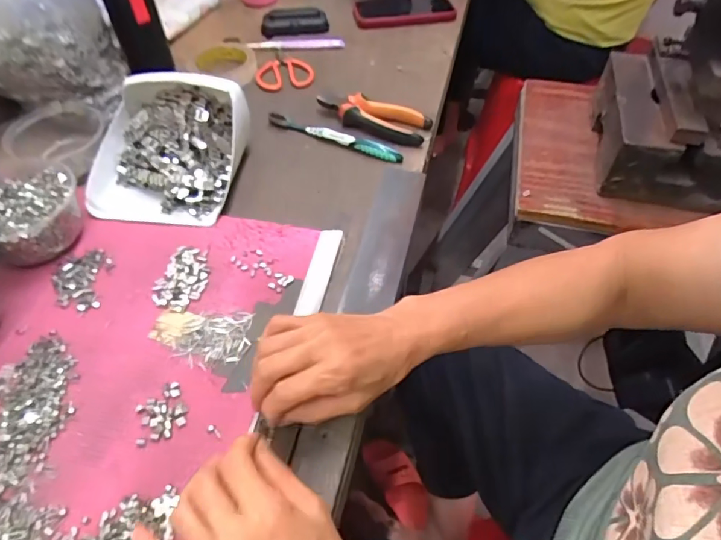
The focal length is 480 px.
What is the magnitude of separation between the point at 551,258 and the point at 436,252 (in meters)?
0.698

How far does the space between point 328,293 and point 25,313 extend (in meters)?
0.279

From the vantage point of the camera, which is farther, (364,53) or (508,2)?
(508,2)

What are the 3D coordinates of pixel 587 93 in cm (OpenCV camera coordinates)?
(34.2, -26.7, 74.2)

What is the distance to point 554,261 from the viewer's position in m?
0.420

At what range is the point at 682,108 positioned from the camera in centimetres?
53.2

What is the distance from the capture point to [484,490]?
1.848ft

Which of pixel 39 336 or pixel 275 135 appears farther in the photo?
pixel 275 135

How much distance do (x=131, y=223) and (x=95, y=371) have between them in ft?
0.574

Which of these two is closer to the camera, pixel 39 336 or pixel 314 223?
pixel 39 336

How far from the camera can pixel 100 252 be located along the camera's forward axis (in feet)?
1.574

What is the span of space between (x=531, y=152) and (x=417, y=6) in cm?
44.0

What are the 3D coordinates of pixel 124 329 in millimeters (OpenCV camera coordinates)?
(-212, 53, 431)

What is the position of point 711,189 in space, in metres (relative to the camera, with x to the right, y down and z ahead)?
(0.403, -0.092, 0.567)

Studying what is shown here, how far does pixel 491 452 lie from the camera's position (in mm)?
564

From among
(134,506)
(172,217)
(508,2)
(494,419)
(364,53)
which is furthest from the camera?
(508,2)

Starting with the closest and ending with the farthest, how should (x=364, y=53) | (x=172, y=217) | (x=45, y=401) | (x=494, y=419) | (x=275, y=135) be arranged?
(x=45, y=401)
(x=172, y=217)
(x=494, y=419)
(x=275, y=135)
(x=364, y=53)

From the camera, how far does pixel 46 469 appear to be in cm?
35.3

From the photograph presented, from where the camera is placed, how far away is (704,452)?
0.883 feet

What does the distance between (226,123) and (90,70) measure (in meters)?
0.184

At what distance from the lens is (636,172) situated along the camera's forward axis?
0.566 meters

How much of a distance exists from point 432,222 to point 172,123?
1.154 metres

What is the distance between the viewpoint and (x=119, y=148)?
0.555 meters
